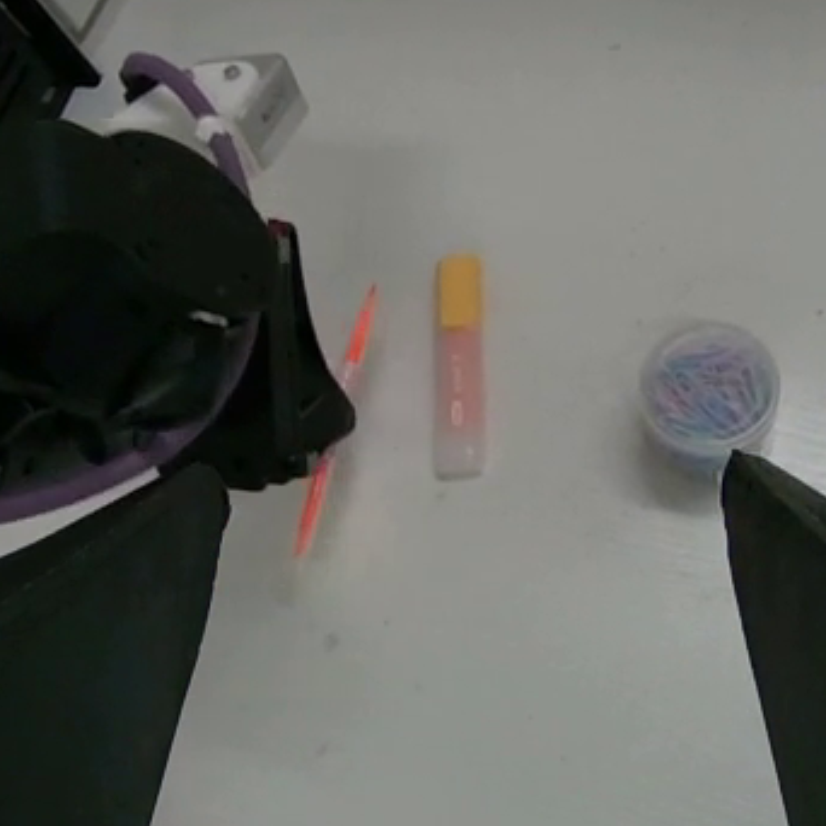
- From the tips of the fingers, how far forward along the approach axis is the thin orange pen at (368, 307)? No need to be exact.
- 27 cm
- what's the side-to-side gap from the fingers to the thin orange pen at (368, 307)
No need to be exact.
- 7 cm left
